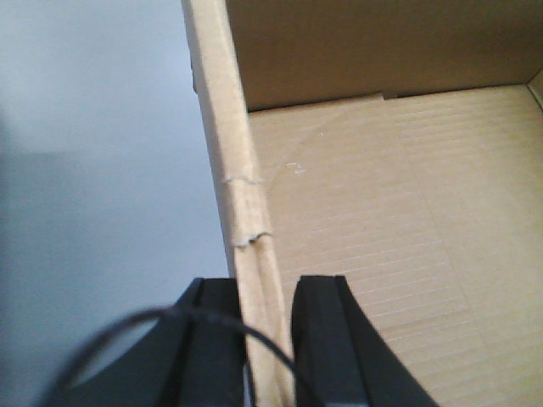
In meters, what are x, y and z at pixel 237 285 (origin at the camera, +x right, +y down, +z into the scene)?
(-0.006, 0.023, 0.096)

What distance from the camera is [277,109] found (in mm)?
348

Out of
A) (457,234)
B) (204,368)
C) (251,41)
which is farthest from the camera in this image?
(457,234)

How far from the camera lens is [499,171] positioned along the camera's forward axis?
35.0cm

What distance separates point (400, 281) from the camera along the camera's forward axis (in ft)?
0.978

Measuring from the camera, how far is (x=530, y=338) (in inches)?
11.61

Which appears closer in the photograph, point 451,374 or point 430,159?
point 451,374

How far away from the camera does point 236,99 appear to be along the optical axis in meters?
0.107

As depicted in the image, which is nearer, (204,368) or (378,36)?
(204,368)

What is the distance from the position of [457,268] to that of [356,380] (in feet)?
0.889

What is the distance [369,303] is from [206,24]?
0.238 metres

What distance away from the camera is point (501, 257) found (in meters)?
0.321

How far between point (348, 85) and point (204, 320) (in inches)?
10.97

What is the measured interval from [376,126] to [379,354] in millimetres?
293

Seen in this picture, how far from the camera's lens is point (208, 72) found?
4.28 inches

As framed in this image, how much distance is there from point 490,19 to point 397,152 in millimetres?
115

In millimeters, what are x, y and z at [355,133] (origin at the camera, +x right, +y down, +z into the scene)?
(76, -43, 346)

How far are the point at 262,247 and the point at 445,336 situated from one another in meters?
0.246

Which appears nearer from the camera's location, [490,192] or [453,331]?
[453,331]

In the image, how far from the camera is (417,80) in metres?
0.347

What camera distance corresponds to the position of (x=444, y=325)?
29.2 cm

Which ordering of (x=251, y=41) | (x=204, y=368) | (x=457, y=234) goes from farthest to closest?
(x=457, y=234)
(x=251, y=41)
(x=204, y=368)

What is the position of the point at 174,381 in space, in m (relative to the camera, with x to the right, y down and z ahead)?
(-0.015, 0.033, 0.071)
